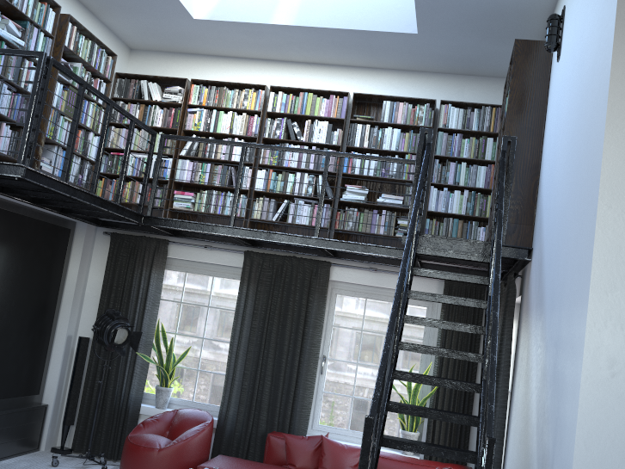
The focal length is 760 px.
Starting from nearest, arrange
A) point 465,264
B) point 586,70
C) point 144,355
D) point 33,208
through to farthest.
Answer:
point 586,70, point 465,264, point 33,208, point 144,355

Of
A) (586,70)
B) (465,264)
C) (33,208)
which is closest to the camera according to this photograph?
(586,70)

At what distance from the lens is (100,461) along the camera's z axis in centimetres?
774

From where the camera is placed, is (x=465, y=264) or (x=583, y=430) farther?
(x=465, y=264)

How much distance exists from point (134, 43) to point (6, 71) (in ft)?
8.74

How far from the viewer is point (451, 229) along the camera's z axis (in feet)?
24.8

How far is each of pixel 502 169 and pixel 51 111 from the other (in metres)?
3.93

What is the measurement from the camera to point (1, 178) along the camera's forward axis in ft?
19.6

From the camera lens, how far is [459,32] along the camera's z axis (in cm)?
692

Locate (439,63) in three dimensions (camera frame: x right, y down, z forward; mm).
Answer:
(1300, -1751, 7778)

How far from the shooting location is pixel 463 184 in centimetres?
762

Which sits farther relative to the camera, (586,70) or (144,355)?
(144,355)

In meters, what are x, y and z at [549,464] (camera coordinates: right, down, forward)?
(1.11, 1.07, 3.64)

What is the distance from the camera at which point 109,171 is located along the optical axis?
8.26 metres

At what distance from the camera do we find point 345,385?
794 cm

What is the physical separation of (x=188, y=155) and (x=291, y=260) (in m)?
1.59

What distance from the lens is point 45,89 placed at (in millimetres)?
5420

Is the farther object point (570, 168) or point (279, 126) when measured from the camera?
point (279, 126)

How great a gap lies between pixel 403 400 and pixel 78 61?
457 cm

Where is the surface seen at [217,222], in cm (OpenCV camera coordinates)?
(-103, -13, 826)

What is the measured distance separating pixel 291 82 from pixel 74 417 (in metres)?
4.29

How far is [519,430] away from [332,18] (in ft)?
13.6

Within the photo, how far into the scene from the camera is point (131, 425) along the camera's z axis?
8.00 metres
